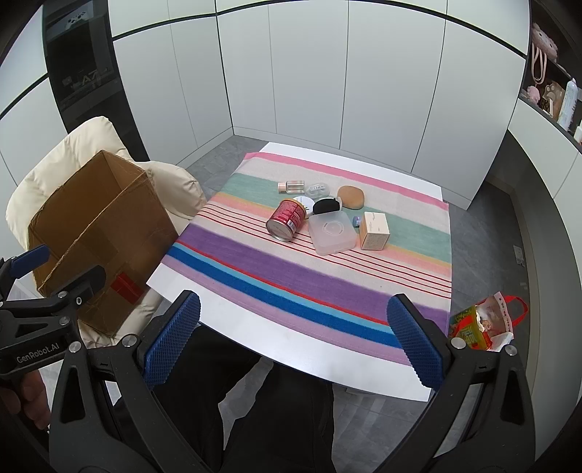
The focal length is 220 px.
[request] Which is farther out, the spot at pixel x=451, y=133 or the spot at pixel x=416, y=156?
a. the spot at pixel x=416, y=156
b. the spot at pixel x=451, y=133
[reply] a. the spot at pixel x=416, y=156
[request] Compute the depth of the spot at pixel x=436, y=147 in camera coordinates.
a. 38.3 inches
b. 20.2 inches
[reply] a. 38.3 inches
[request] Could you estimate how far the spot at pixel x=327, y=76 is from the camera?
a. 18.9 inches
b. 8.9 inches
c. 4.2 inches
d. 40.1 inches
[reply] d. 40.1 inches
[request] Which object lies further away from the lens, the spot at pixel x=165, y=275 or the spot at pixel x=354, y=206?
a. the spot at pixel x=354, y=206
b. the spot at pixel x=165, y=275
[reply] a. the spot at pixel x=354, y=206
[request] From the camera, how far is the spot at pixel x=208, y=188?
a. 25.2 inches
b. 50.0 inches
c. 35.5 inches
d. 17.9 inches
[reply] b. 50.0 inches
